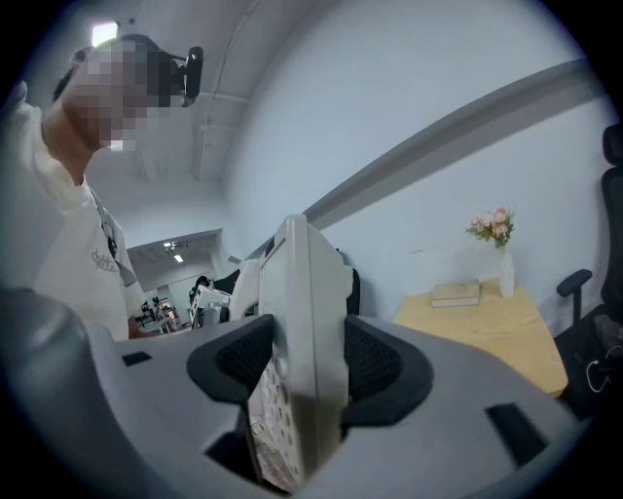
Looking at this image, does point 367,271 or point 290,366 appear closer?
point 290,366

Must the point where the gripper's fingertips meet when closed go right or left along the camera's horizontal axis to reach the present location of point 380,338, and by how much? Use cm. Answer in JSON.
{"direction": "right", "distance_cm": 4.0}

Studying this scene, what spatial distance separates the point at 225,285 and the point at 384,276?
1413 mm

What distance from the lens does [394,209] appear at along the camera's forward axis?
0.770 meters

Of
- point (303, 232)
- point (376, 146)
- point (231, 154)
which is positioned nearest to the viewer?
point (303, 232)

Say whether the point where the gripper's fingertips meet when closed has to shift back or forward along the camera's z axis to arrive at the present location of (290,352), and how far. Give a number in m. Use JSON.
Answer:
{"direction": "back", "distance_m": 0.035}

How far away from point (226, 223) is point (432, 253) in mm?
3152

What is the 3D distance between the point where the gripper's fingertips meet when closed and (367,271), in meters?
0.990

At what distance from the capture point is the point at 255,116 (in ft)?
4.345

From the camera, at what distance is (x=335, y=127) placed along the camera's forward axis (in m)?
0.719

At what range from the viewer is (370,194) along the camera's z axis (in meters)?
0.855

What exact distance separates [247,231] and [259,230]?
0.453 metres

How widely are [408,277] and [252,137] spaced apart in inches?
82.02

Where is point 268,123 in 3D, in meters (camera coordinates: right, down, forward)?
(-0.426, -1.232, 1.187)

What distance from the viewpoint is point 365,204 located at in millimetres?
896

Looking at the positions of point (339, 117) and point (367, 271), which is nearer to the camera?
point (339, 117)

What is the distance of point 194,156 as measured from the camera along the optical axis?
2.036 meters

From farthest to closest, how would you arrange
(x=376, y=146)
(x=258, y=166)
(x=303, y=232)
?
(x=258, y=166) > (x=376, y=146) > (x=303, y=232)

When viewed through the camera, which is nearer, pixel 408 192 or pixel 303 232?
pixel 303 232

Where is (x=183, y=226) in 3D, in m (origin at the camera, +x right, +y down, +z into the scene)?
(-2.329, -0.364, 2.187)

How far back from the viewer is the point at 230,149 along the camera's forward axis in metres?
2.094

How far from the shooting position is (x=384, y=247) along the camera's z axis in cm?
86.6

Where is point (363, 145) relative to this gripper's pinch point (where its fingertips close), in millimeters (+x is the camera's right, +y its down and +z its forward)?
(276, -567, 535)

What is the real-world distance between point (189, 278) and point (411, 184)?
6737 millimetres

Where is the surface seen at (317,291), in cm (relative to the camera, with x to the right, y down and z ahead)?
(0.4, 2.7, 8.7)

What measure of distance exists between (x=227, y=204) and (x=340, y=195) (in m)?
2.641

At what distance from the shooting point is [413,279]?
0.769 metres
